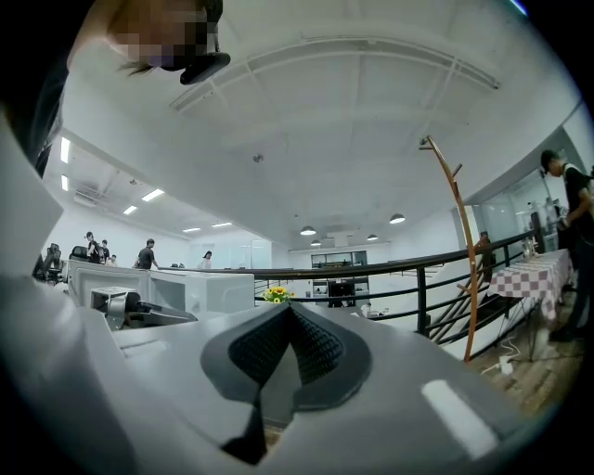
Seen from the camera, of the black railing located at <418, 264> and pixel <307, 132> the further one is pixel <307, 132>.
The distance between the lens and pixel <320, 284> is 7.53 m.
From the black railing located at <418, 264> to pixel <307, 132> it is 2.86 m.
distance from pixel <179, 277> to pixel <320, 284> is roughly 7.86 m
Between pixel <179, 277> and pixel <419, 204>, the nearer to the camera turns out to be pixel <179, 277>.
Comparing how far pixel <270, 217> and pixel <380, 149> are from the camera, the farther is pixel <270, 217>.
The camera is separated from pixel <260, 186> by 3.89 m.
